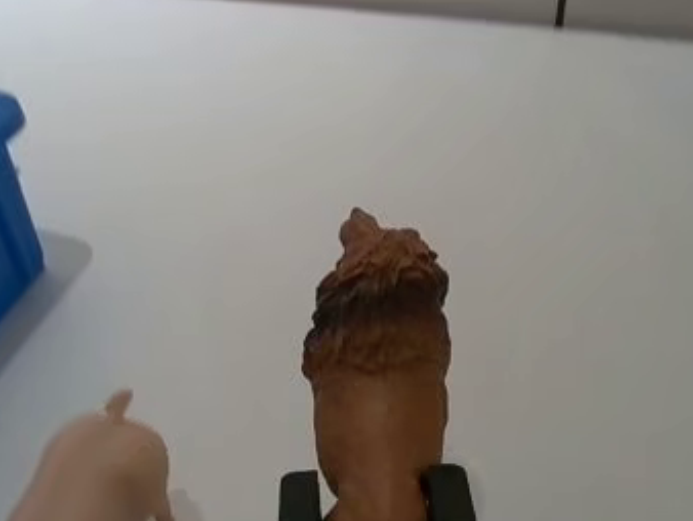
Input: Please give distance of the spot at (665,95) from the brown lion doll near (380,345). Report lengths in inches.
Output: 12.2 in
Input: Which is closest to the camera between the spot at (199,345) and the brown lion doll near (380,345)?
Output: the brown lion doll near (380,345)
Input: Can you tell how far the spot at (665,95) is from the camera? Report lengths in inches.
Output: 16.4 in
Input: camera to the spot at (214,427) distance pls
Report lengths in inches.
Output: 10.4 in
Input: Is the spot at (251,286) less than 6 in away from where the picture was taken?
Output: no
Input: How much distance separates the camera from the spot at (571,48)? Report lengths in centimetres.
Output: 45.9 cm
